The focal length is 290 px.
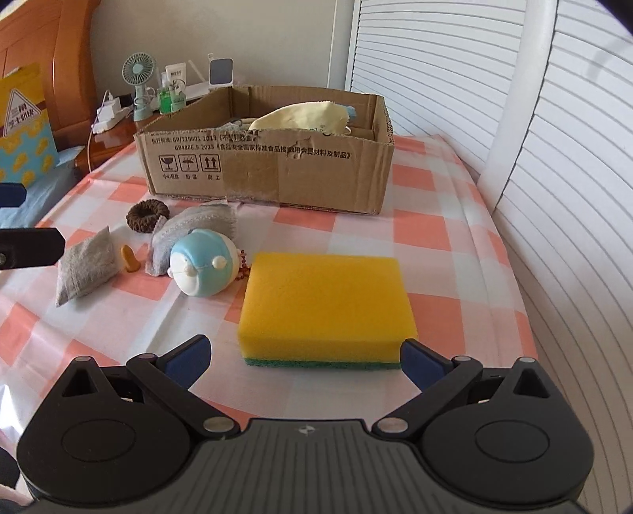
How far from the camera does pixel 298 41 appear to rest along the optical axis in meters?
0.777

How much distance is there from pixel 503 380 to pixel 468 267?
19.2 cm

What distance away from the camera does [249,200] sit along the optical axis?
28.2 centimetres

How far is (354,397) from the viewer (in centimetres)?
15.8

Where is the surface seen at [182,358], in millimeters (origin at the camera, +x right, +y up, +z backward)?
(-47, -33, -101)

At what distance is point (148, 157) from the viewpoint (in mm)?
255

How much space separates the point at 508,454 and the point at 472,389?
3.7 cm

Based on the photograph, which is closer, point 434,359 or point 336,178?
point 434,359

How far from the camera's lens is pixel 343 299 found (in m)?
0.167

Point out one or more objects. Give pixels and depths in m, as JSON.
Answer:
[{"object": "sponge", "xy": [326, 300], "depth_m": 0.167}, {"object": "box", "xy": [269, 157], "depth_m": 0.245}]

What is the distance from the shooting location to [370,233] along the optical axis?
0.264 meters

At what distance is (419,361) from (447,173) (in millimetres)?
346

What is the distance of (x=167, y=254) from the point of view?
8.27 inches

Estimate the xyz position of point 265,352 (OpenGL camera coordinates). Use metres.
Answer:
(-0.024, -0.046, -0.160)

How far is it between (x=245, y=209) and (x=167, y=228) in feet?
0.275

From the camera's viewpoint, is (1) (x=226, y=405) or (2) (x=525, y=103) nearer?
(1) (x=226, y=405)

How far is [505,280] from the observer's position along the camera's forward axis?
0.751ft

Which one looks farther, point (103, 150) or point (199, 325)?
point (103, 150)
